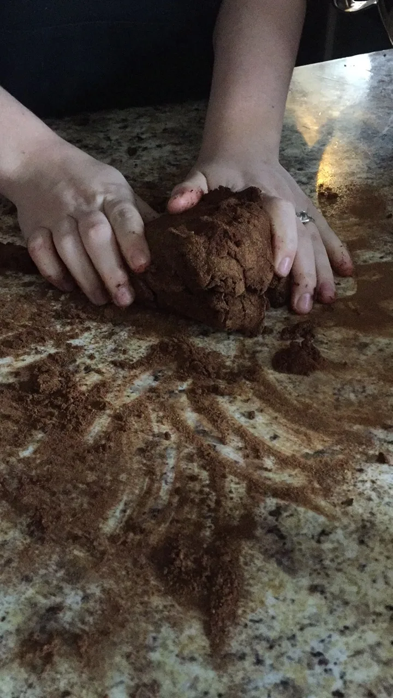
1. I want to know how far the spot at column 238, row 305 is from the brown dough at column 212, row 261. (Unit: centimetres) Round it.
4
2. Tell me the distance from the viewpoint to the brown dough. (Unit: centimetres) Round it.
72
3. Need depth of the spot at column 309, row 58 from the camera. (Unit: centimetres) Round it.
105
